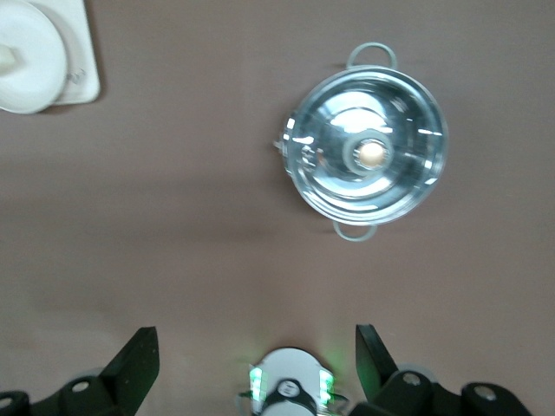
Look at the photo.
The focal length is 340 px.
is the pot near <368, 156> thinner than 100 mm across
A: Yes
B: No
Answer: B
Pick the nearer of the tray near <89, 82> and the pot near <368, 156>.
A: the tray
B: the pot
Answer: B
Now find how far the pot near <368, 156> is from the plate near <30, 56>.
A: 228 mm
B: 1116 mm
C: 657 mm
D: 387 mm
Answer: C
